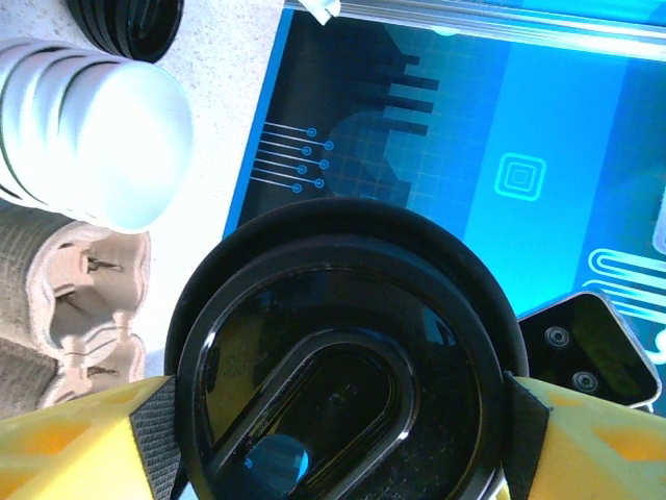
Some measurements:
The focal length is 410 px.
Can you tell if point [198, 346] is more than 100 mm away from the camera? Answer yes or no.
no
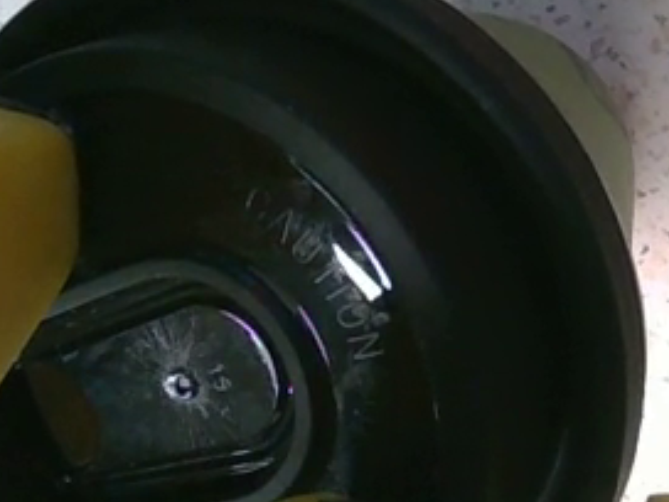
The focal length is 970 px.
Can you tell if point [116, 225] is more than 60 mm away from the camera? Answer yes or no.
yes
